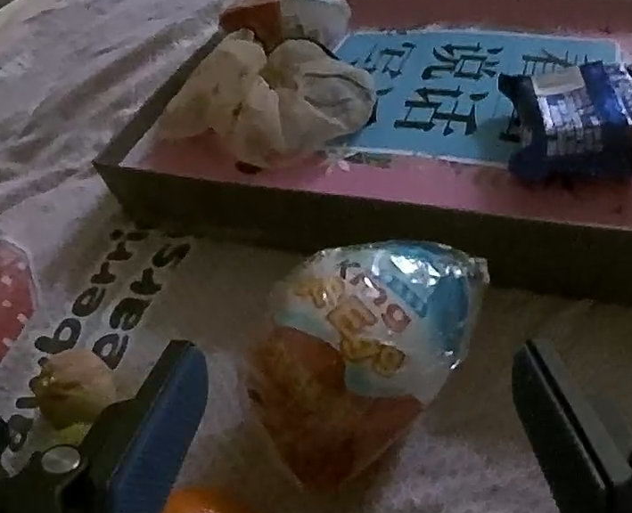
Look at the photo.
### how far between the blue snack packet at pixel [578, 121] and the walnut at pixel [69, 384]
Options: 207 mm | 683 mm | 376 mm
207 mm

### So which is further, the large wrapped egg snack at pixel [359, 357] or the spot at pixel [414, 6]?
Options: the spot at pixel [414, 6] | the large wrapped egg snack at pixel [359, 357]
the spot at pixel [414, 6]

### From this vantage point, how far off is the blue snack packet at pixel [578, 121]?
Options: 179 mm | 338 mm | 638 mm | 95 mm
179 mm

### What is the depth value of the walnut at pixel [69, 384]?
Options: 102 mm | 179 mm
179 mm

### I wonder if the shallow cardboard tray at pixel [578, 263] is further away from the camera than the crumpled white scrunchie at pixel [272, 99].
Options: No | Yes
No

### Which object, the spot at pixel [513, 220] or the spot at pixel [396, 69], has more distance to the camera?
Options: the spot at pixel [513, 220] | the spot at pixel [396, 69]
the spot at pixel [396, 69]

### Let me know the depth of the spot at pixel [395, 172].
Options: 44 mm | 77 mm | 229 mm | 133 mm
229 mm

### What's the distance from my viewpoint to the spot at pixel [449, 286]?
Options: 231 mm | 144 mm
144 mm

